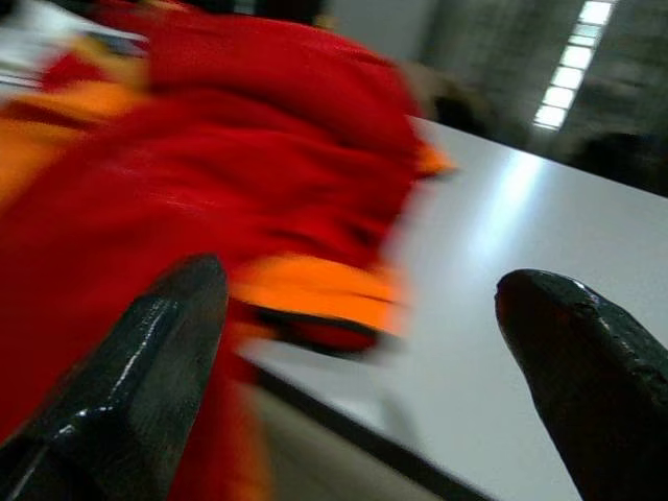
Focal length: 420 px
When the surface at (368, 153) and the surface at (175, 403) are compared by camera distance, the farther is the surface at (368, 153).
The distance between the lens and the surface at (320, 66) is 25.3 centimetres.
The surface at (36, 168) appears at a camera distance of 19.7 centimetres.
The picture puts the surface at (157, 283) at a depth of 8.0 centimetres.
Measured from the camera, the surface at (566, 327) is 7.7 centimetres away.
